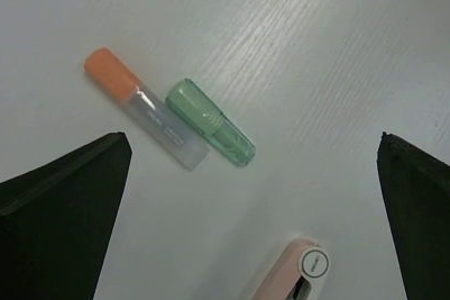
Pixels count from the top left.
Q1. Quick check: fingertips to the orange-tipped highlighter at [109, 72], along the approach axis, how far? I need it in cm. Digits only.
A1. 14.7

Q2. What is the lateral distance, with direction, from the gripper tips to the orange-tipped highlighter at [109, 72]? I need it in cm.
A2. 11.5 left

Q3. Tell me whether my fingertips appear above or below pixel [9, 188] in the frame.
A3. Above

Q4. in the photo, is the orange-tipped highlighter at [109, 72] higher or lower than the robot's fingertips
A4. Higher

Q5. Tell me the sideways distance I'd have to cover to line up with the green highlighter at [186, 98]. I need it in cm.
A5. 5.7 left

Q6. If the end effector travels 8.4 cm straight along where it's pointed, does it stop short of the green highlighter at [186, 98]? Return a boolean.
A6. True

